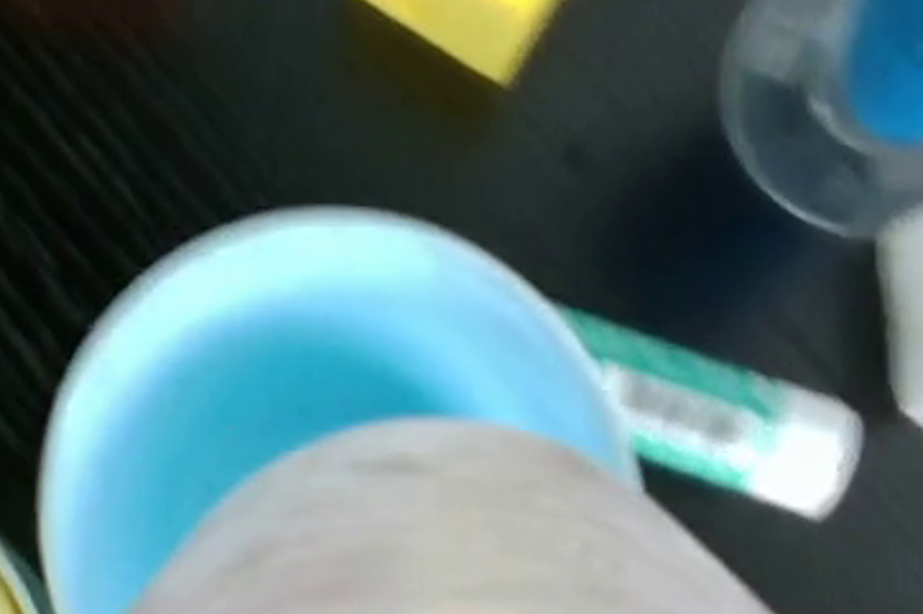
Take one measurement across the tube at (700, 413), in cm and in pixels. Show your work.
Actual span ≈ 2.1 cm
Opposite edges: (680, 472), (718, 362)
Span in the image = sqrt((718 - 680)^2 + (472 - 362)^2) = 116 px
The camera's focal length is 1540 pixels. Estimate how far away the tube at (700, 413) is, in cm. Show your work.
Depth = focal length * actual span / span in the image = 1540 * 2.1 / 116 = 27.9 cm
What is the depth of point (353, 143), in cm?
28.4
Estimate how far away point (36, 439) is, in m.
0.278
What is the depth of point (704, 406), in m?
0.274
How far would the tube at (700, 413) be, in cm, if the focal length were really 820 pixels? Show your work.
Depth = focal length * actual span / span in the image = 820 * 2.1 / 116 = 14.8 cm
